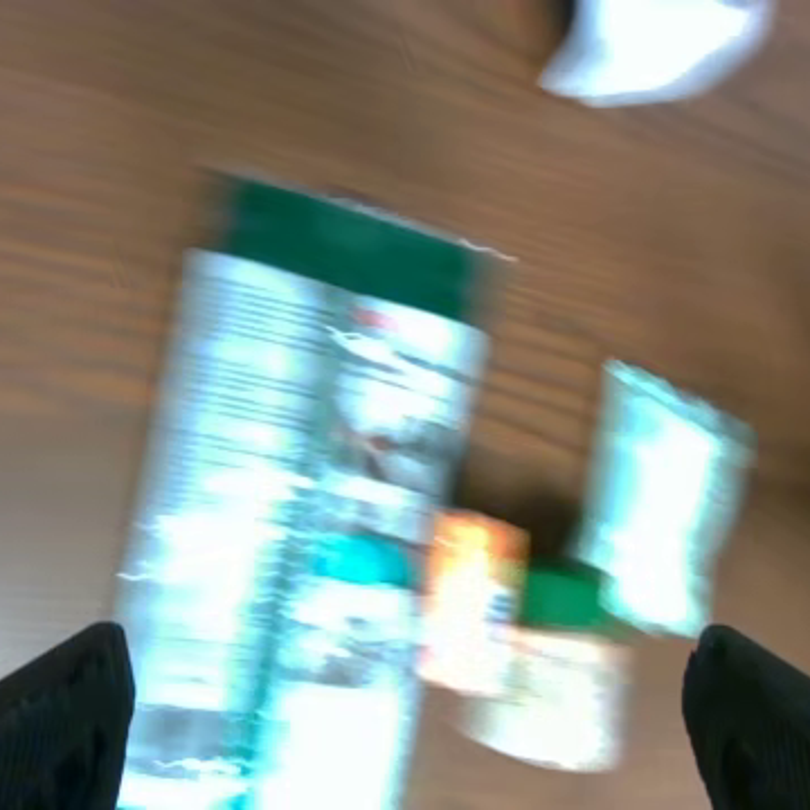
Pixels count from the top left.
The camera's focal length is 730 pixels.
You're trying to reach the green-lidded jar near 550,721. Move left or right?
Right
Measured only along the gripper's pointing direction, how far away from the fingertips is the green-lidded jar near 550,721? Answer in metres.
0.156 metres
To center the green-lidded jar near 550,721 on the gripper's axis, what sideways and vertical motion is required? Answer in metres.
Right by 0.065 metres / down by 0.193 metres
